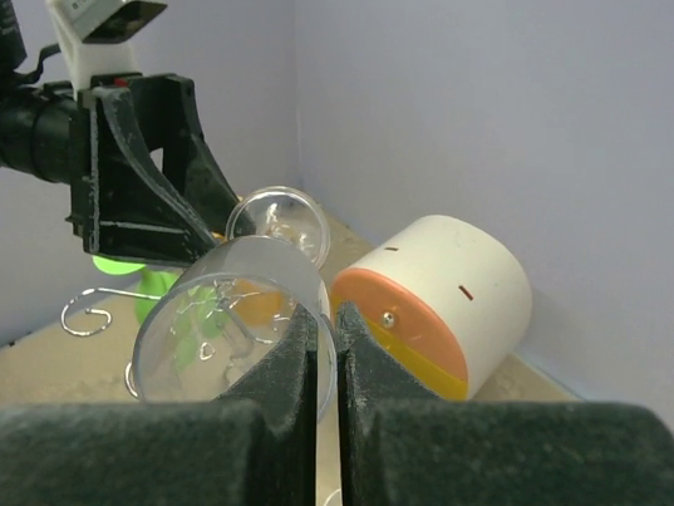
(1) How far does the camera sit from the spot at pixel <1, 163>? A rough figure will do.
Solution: 31 centimeters
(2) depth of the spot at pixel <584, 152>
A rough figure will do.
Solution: 61 centimeters
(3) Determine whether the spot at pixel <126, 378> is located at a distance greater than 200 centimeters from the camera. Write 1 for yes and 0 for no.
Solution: 0
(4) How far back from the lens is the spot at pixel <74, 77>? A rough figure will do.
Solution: 27 centimeters
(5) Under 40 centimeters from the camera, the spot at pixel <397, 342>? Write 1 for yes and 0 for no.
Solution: 0
